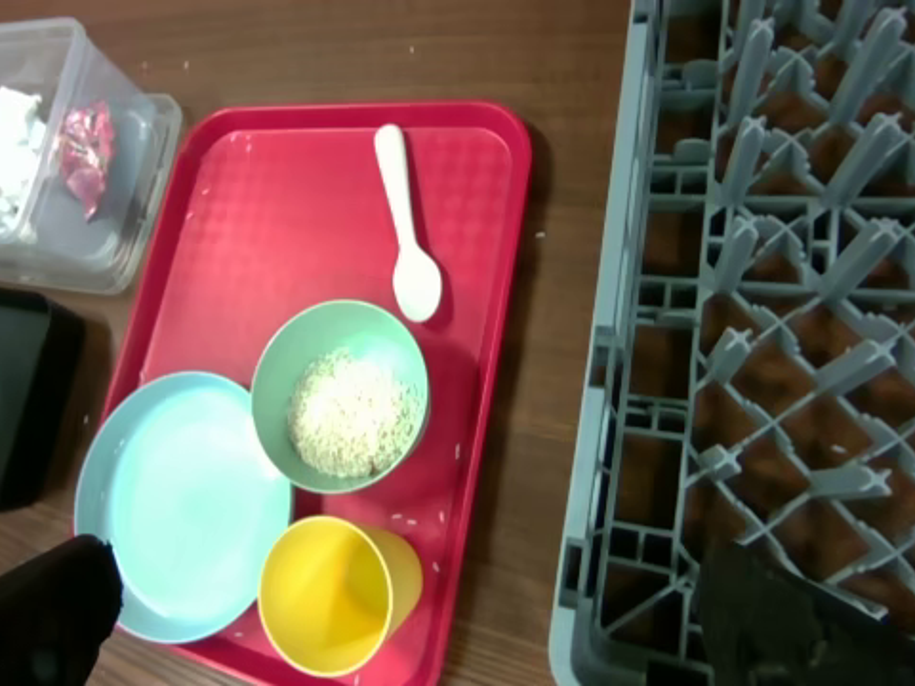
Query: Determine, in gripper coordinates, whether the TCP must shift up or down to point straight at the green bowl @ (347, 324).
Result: down
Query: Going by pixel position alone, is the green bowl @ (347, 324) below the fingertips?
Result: no
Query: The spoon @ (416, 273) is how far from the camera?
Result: 419 mm
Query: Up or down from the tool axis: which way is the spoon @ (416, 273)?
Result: down
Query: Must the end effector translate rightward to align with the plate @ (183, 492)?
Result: no
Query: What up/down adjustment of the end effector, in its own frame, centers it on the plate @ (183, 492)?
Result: down: 215 mm
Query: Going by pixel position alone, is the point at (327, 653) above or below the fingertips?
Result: below
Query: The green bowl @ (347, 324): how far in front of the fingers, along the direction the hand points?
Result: 301 mm
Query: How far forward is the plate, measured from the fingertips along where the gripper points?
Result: 289 mm
